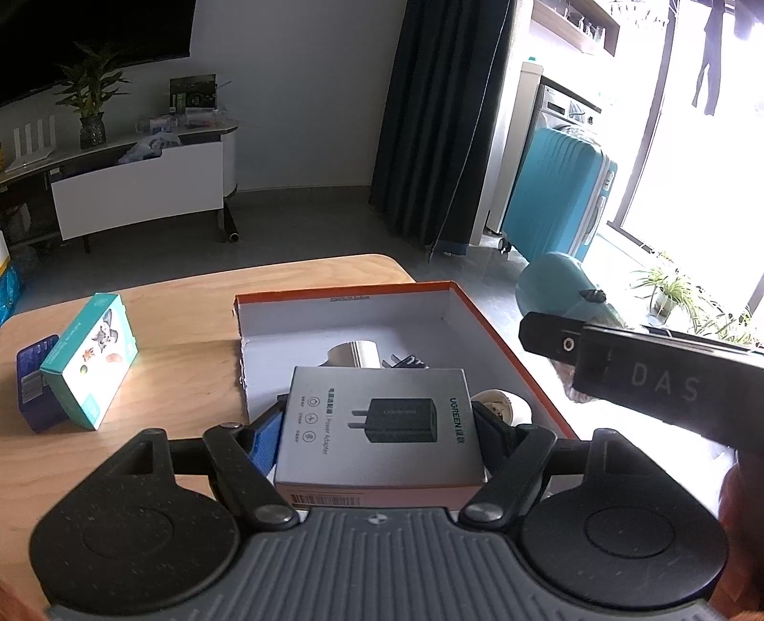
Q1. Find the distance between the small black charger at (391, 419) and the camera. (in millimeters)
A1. 124 millimeters

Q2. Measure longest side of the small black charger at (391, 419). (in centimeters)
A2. 2.5 centimeters

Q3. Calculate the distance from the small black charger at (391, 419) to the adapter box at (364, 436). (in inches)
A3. 0.5 inches

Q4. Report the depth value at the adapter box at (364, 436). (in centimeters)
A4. 11.8 centimeters

